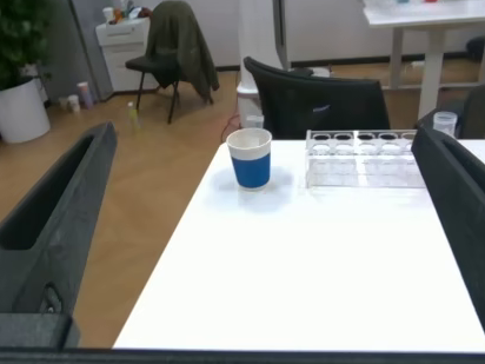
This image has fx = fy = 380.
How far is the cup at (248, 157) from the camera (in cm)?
67.0
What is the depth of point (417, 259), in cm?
49.4
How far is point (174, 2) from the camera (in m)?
2.677
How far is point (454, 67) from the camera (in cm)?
299.2
